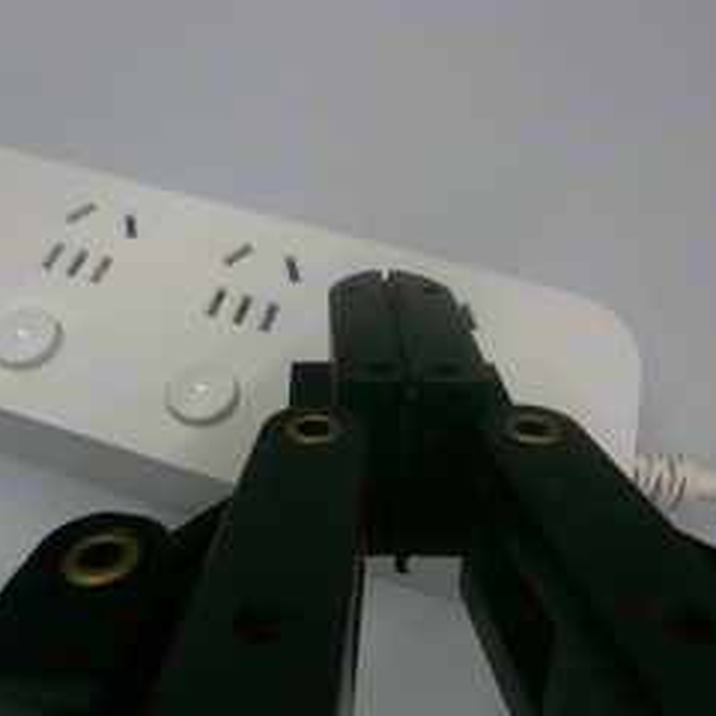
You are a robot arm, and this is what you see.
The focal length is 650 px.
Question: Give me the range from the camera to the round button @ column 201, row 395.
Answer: 135mm

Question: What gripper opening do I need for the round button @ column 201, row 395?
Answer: 14mm

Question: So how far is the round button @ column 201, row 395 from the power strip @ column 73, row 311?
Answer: 38mm

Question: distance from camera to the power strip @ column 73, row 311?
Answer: 147mm

